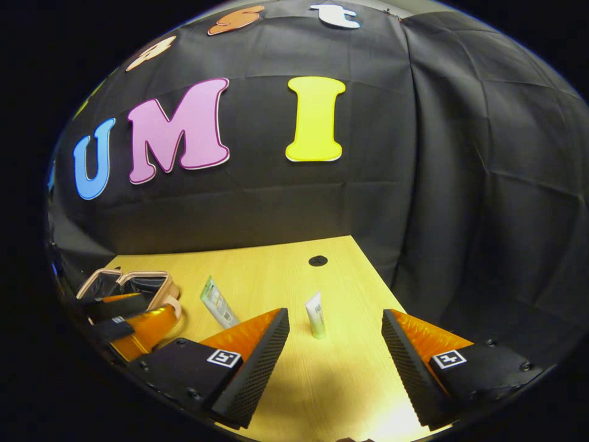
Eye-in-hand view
### how far away is the spot at (492, 283) from the camera in this shot
Depth: 36.0 centimetres.

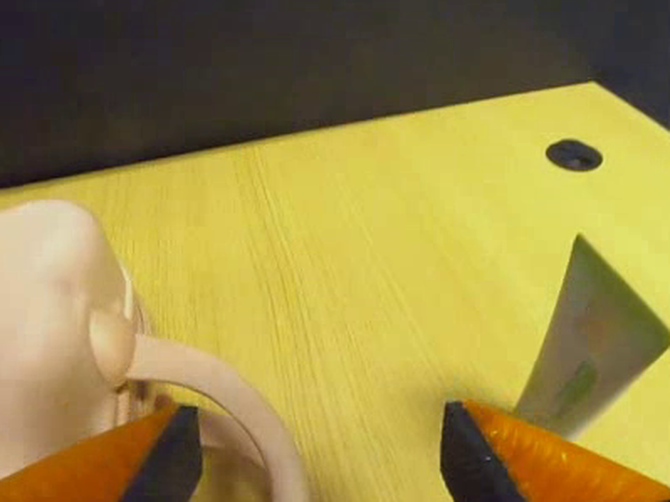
### how far away is the spot at (158, 296) from the camera in this shot
Depth: 35.0 centimetres.

